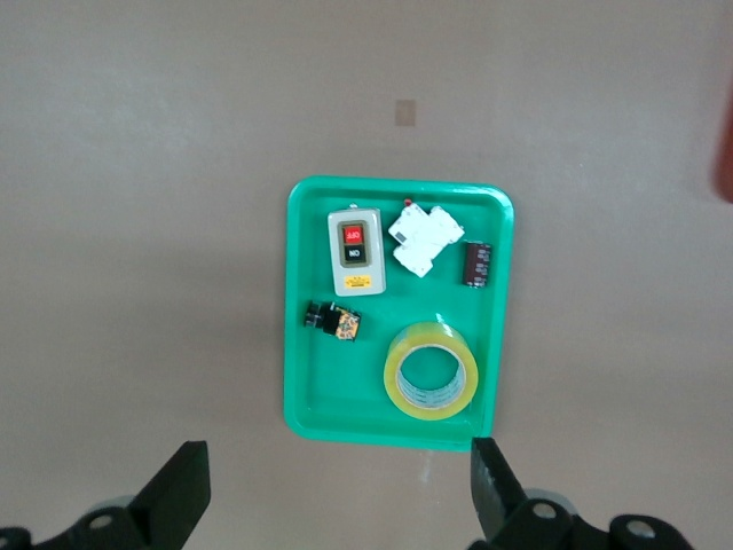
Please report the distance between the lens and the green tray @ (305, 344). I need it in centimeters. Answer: 56.8 centimeters
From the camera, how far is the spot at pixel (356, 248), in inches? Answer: 19.7 inches
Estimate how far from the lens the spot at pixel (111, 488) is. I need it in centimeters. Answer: 63.9 centimeters
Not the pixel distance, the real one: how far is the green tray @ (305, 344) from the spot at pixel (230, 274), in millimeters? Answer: 131 millimeters
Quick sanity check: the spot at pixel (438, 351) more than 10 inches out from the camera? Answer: yes
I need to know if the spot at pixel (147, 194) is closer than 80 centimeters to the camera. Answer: yes
